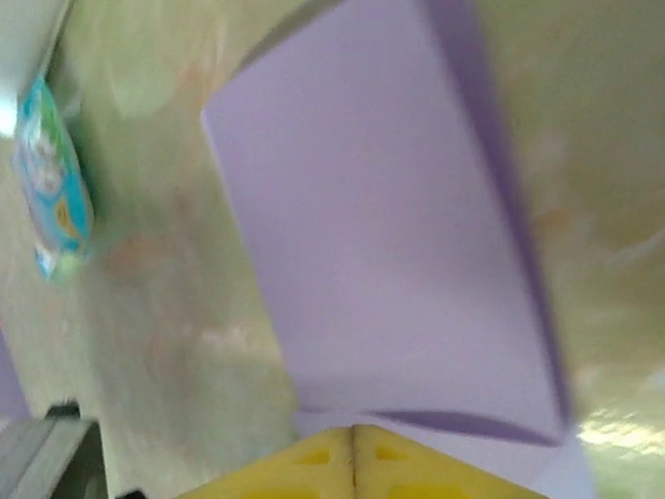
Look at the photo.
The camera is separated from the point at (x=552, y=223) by 103mm.
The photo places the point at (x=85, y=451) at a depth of 150mm.
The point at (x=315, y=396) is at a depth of 181mm.
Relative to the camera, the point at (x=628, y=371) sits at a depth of 100mm.
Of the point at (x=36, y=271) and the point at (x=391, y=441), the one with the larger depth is the point at (x=36, y=271).
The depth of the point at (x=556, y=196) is 101mm.
